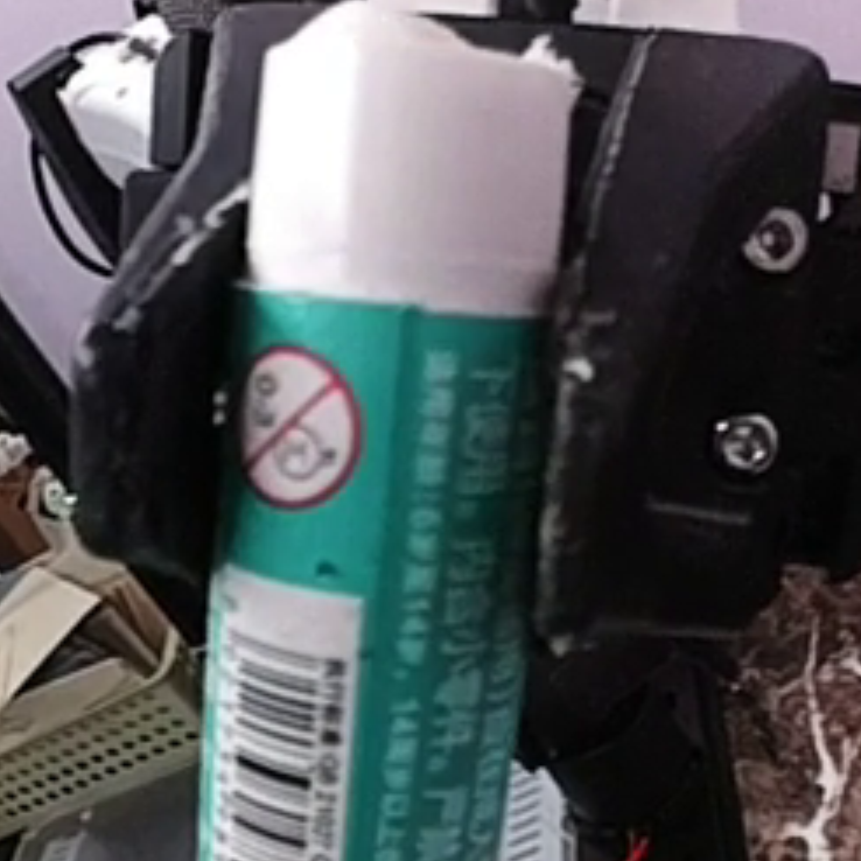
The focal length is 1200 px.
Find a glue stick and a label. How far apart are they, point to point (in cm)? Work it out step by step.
Glue stick: pixel (386, 432), depth ~ 7.2 cm
Label: pixel (369, 593), depth ~ 7.4 cm
Difference in the image plane ~ 1.0 cm
Depth difference = 7.4 - 7.2 = 0.2 cm
Distance = sqrt(difference in the image plane**2 + depth difference**2) = sqrt(1.0**2 + 0.2**2) = 1.0 cm
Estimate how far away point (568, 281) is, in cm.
7.5
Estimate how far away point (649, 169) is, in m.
0.090
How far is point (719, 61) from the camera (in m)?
0.110
